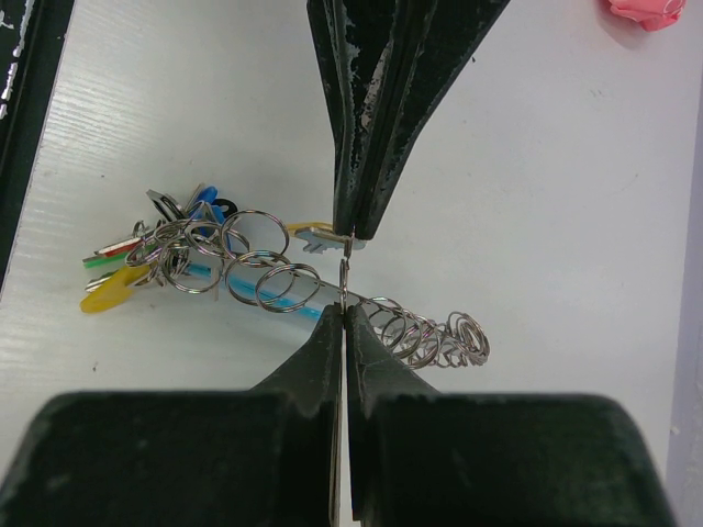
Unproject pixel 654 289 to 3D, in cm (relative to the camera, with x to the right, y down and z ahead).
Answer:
(37.1, 3.0, 52.0)

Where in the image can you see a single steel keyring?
(346, 278)

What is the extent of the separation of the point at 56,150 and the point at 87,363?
0.105 m

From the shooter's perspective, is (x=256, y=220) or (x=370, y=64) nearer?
(x=370, y=64)

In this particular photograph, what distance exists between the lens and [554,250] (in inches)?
16.26

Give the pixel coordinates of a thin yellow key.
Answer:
(315, 233)

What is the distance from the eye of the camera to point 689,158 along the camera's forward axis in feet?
1.867

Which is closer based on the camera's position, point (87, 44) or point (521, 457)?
point (521, 457)

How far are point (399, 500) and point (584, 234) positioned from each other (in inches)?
18.80

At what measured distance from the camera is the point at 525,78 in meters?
0.390

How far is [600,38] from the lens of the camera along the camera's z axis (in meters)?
0.455

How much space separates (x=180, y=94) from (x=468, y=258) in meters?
0.240

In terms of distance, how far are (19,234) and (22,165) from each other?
0.106 ft

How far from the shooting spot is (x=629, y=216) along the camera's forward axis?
1.604ft

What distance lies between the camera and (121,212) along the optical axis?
8.63 inches

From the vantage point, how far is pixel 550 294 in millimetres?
411

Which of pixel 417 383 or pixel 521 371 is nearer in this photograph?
pixel 417 383

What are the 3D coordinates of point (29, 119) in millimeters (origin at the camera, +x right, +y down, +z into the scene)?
(-151, -68, 199)

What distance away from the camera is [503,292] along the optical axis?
375mm
